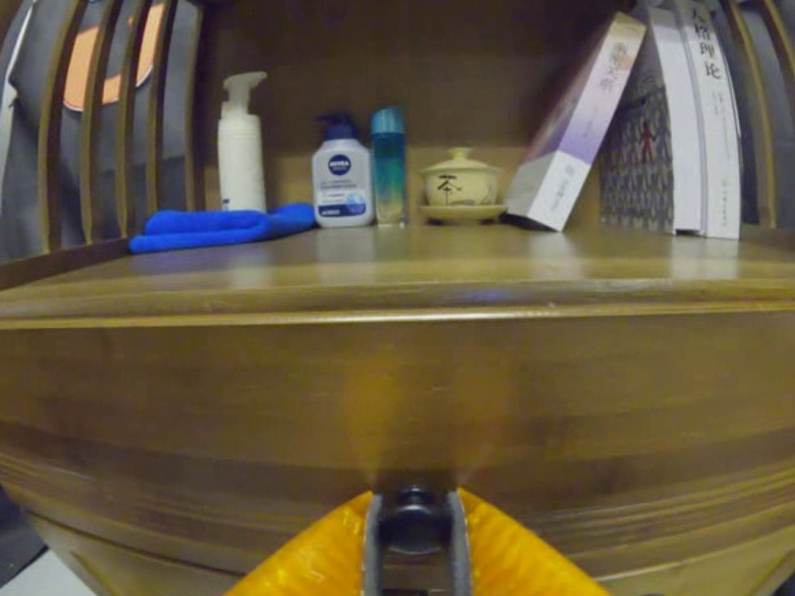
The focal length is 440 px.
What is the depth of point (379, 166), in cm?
41.8
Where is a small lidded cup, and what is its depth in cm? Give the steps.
Pixel: (463, 183)
Opposite edges: (423, 186), (499, 184)
Size in the image = √((499 − 423)² + (186 − 184)²) = 76 px
True size ≈ 6.9 cm
Depth = focal length × true size / size in the image = 440 × 6.9 / 76 = 39.9 cm
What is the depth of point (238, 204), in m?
0.379
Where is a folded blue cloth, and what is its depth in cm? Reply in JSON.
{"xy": [218, 227], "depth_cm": 32.5}
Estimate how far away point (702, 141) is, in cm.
26.9
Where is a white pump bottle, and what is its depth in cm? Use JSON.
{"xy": [241, 146], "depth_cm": 36.6}
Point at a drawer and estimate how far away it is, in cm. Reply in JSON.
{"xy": [409, 413], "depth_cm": 12.4}
